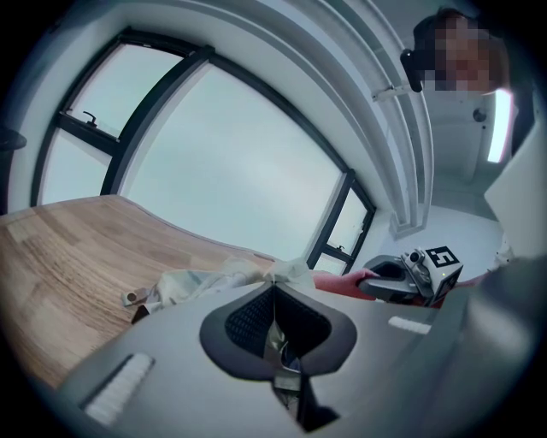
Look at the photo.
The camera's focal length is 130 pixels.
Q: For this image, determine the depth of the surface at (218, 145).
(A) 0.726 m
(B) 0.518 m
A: A
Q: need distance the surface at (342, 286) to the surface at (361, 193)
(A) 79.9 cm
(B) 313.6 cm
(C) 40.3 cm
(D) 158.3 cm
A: D
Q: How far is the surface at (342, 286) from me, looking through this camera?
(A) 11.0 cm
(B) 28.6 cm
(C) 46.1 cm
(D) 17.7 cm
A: D
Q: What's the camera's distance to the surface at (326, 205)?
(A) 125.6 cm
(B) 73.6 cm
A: A
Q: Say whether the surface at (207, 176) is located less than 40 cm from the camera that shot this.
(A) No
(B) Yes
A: A
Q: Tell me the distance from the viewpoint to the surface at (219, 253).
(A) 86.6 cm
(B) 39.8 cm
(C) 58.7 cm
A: B
